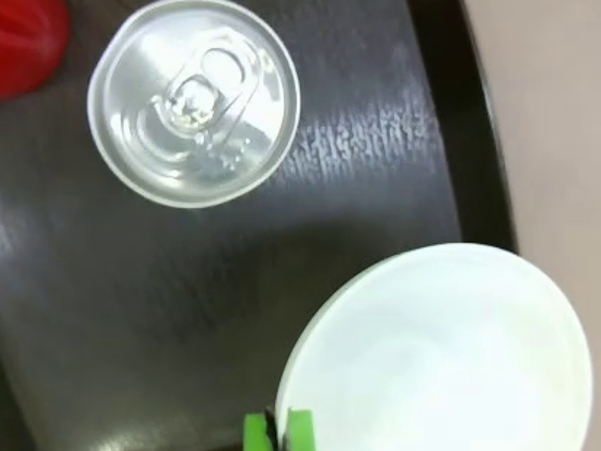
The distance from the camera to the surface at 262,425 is 128 mm.
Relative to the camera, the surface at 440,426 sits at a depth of 170 mm.
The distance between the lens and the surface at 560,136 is 278 mm.
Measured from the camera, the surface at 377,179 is 242 mm away.
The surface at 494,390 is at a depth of 170 mm.
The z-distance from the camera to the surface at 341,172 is 240 mm.
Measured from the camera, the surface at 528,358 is 166 mm away.
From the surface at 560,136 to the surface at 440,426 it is 191 mm.
